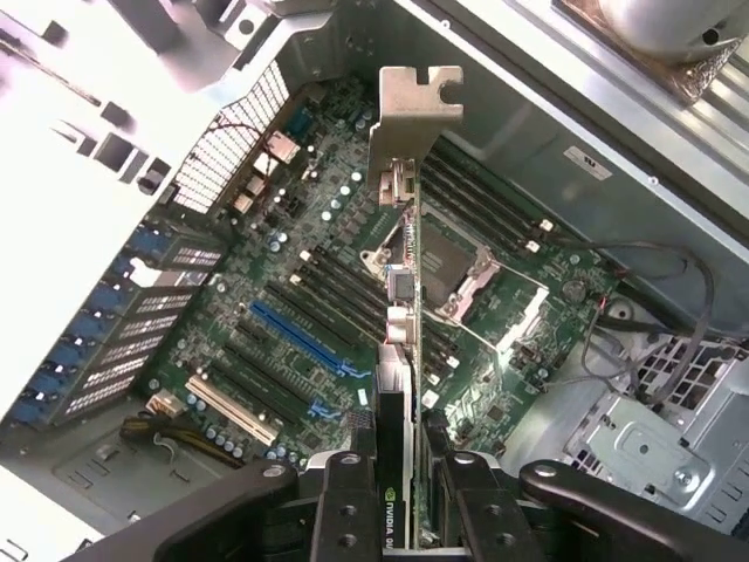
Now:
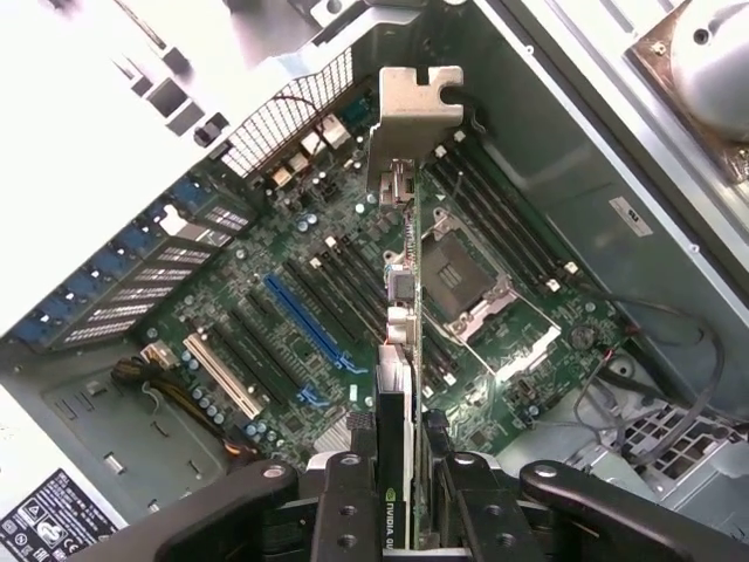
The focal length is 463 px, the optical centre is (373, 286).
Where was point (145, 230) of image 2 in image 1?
[117, 287]
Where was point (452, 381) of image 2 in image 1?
[455, 363]
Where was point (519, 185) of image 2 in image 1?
[477, 157]
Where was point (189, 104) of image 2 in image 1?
[136, 154]
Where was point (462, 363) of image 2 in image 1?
[462, 343]
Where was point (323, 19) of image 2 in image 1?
[238, 42]
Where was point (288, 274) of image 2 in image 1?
[272, 296]
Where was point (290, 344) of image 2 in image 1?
[290, 364]
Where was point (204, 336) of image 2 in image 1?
[204, 376]
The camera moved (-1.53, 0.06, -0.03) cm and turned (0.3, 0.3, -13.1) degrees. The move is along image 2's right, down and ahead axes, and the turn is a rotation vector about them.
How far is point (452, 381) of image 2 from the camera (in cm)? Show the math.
Same point in image 1: (455, 363)
Lens distortion: small
With the camera's turn undone = (455, 363) rotated by (-0.3, -0.3, 13.1) degrees = (433, 382)
Shift in x = 433 - 452 = -19 px
Pixels from centre = 433 - 373 = 60 px
Depth = (focal length * move right - pixels from centre * move ahead) / shift = (463 * (-1.53) - 60 * (-0.03)) / (-19) = (-708.39 - (-1.8)) / (-19) = -706.59 / (-19) = 37.2 cm
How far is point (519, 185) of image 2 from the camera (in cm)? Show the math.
Same point in image 1: (477, 157)
Lens distortion: small
With the camera's turn undone = (477, 157) rotated by (-0.3, -0.3, 13.1) degrees = (501, 186)
Shift in x = 501 - 519 = -18 px
Pixels from centre = 501 - 373 = 128 px
Depth = (focal length * move right - pixels from centre * move ahead) / shift = (463 * (-1.53) - 128 * (-0.03)) / (-18) = (-708.39 - (-3.84)) / (-18) = -704.55 / (-18) = 39.1 cm
